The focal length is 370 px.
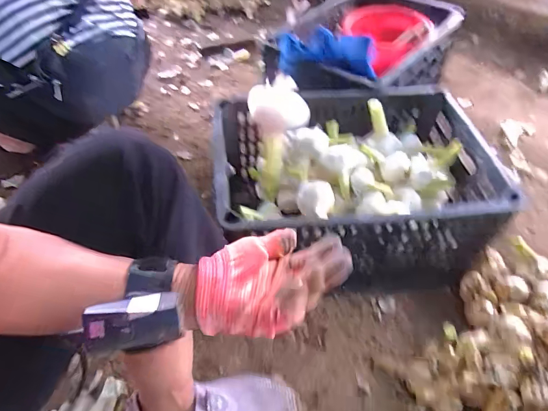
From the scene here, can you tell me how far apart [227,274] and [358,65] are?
1.756 ft

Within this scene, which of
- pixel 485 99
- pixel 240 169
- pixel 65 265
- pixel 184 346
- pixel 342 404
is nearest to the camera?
pixel 65 265

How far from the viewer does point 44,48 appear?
70.7 cm

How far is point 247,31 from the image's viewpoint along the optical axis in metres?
1.286

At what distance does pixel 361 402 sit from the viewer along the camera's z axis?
54.8 centimetres

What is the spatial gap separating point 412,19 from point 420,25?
71mm

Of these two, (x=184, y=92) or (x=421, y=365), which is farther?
(x=184, y=92)

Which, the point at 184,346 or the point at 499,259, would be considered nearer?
the point at 184,346

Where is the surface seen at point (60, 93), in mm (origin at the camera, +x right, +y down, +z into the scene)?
(-414, -216, 723)

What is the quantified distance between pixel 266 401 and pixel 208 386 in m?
0.081

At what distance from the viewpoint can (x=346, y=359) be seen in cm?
59.2

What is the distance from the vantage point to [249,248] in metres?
0.339

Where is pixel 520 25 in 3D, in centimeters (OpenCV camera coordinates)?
(77.7, -56.7, 117.5)

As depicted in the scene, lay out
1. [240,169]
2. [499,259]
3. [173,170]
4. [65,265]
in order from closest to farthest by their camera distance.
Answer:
1. [65,265]
2. [173,170]
3. [499,259]
4. [240,169]

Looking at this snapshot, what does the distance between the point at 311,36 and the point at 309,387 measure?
0.630m

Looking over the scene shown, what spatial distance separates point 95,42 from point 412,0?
752 mm

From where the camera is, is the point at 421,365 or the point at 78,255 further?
the point at 421,365

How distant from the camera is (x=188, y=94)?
1.091 m

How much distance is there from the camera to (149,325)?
261mm

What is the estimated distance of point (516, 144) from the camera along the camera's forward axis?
0.900 metres

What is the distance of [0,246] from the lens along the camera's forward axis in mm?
279

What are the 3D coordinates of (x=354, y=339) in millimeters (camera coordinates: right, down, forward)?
(133, 222, 616)

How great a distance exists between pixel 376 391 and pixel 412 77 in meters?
0.632
